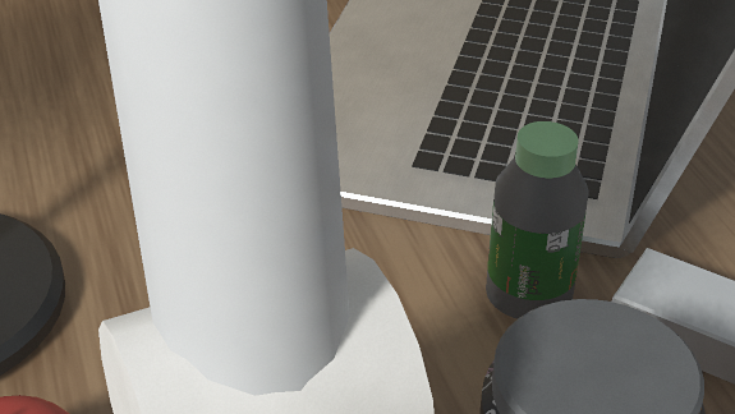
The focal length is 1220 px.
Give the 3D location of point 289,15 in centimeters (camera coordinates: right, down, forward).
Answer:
(-2.1, -5.2, 33.1)

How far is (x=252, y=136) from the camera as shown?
1.120 ft

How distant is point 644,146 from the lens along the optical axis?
2.372 feet

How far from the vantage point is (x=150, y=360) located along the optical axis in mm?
386

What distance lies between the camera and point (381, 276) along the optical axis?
0.417 m

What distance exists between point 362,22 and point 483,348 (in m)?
0.315

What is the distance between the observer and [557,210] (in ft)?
1.968

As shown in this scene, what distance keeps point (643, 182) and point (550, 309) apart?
20.2 cm

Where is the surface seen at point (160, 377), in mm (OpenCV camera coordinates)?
(-64, 53, 382)

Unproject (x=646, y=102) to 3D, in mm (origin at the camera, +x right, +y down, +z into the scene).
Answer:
(180, -67, 785)

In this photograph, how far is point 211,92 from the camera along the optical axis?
1.090ft

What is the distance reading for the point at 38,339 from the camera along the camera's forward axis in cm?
61.9

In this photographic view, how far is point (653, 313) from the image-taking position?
613 millimetres

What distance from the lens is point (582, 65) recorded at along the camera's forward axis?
817mm

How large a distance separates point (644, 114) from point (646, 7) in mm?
144
